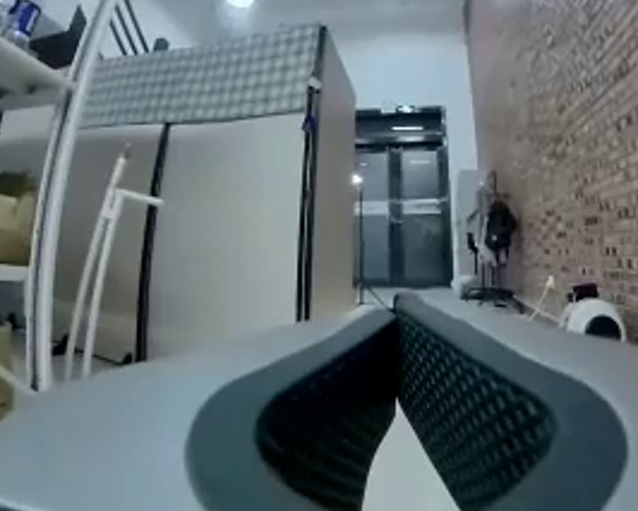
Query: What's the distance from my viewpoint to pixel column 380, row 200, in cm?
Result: 603.1cm
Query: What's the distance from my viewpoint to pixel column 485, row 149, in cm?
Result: 454.3cm
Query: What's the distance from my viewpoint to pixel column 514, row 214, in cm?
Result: 338.1cm
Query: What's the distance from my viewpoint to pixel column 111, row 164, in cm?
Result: 200.4cm
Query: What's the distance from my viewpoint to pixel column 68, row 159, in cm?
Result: 71.7cm
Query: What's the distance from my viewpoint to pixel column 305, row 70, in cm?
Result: 156.0cm
